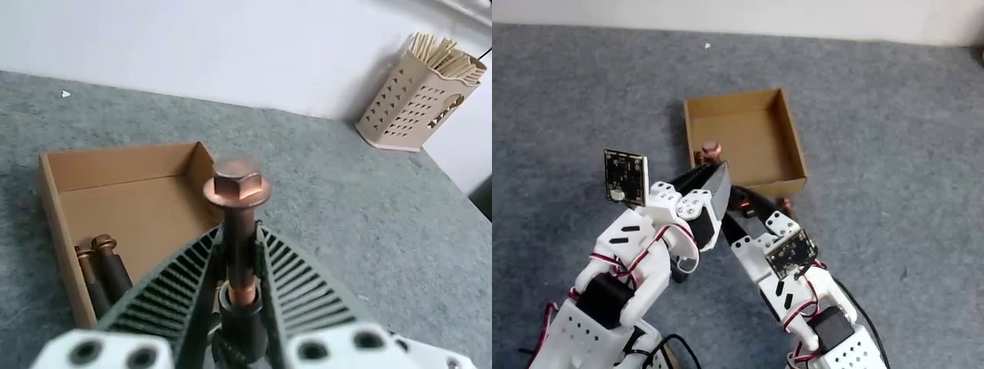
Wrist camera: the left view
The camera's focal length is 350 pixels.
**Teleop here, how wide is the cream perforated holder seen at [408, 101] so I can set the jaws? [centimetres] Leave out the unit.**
15

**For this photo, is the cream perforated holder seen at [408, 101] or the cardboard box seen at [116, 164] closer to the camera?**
cardboard box

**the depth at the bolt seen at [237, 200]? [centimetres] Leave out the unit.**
11

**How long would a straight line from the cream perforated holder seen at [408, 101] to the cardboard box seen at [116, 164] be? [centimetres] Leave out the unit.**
48

